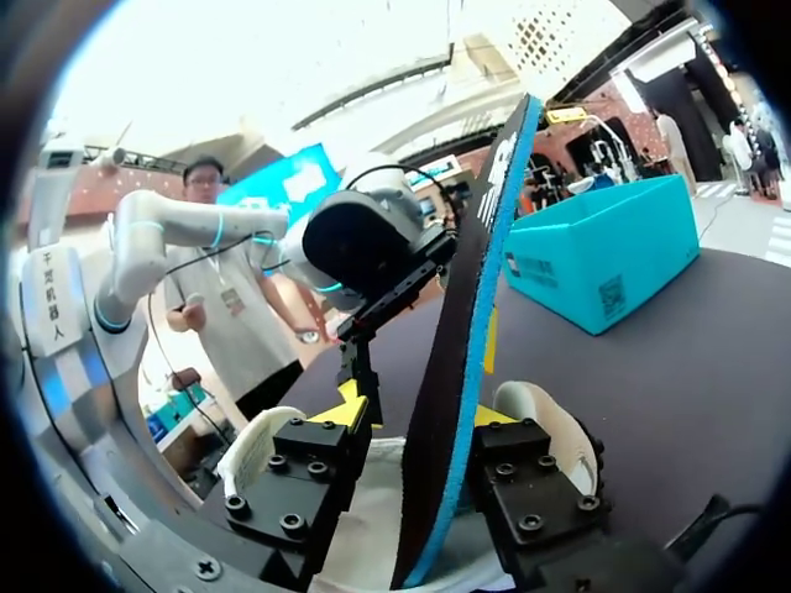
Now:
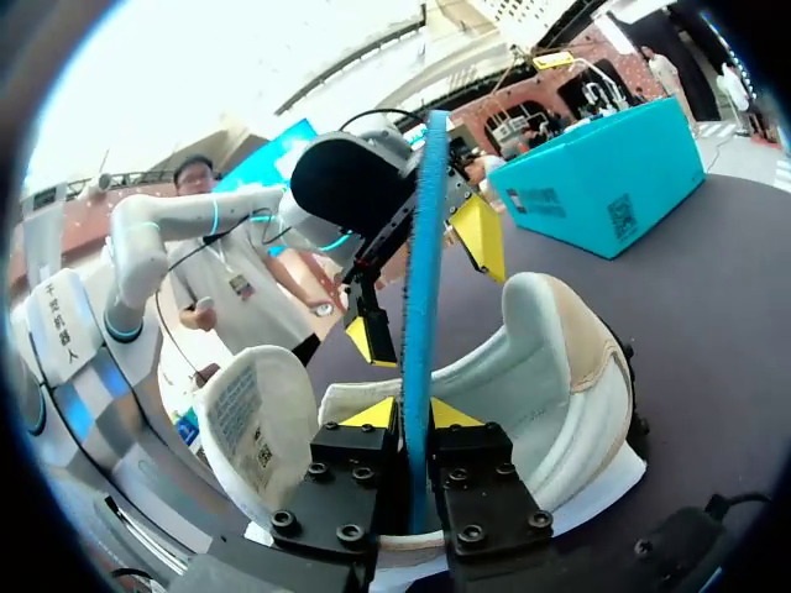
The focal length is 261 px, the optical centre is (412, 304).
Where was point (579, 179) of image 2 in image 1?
[576, 259]
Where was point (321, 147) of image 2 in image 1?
[339, 209]
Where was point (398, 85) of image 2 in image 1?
[414, 121]
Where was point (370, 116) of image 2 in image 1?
[386, 172]
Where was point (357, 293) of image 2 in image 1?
[353, 354]
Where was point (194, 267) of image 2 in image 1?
[189, 272]
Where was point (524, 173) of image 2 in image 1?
[525, 244]
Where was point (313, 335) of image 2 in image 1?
[296, 361]
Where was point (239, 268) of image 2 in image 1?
[232, 281]
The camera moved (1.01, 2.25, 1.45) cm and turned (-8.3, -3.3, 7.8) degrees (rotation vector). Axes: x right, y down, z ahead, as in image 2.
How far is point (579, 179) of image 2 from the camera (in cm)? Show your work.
Same point in image 1: (576, 259)
Lens distortion: too large to triangulate
Depth by eye: about 21.4 cm
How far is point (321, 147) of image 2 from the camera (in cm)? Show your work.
Same point in image 1: (339, 209)
Lens distortion: too large to triangulate
Depth by eye: about 15.0 cm
